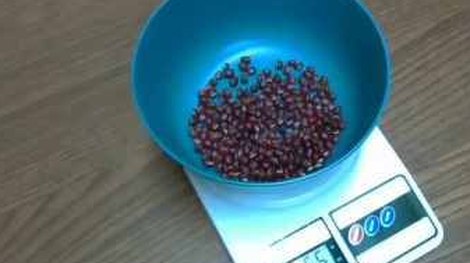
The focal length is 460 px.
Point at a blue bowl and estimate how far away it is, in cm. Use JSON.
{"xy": [269, 11], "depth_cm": 34.3}
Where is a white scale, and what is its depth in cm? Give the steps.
Location: (321, 234)
Opposite edges: (232, 256), (400, 162)
Size in pixels = sqrt((400 - 232)^2 + (256 - 162)^2) = 193 px
Physical size ≈ 15.0 cm
Distance from the camera = focal length * physical size / size in pixels = 460 * 15.0 / 193 = 35.8 cm
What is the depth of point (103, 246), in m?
0.357
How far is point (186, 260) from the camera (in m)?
0.354
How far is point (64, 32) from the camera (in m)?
0.424
